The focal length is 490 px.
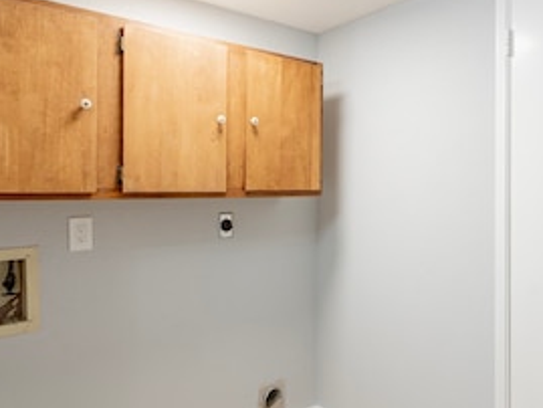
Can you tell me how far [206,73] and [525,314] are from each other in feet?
4.90

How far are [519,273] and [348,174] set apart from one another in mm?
1015

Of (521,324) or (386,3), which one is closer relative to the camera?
(521,324)

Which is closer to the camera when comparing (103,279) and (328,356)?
(103,279)

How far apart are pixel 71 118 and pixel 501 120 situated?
1.50m

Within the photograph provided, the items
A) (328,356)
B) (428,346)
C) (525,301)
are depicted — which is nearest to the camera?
(525,301)

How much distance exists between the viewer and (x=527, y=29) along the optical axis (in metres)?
1.66

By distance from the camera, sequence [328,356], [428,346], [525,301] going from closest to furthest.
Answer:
[525,301]
[428,346]
[328,356]

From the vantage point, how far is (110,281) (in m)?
2.08

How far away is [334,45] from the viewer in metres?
2.54

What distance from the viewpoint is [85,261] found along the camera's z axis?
2.03m

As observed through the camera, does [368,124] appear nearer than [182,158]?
No

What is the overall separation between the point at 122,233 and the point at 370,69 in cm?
136

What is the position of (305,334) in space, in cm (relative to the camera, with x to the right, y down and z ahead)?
(21, 72, 266)

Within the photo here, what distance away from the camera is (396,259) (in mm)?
2210

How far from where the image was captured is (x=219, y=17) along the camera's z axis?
233 cm

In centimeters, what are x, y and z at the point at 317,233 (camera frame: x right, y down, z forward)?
(28, 16, 268)

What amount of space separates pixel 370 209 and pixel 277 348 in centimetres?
88

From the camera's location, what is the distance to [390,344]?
2239 millimetres

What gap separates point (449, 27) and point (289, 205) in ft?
3.79

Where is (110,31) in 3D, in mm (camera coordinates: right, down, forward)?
(-532, -585, 1730)

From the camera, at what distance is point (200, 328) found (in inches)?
91.1

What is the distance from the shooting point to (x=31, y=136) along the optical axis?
159cm
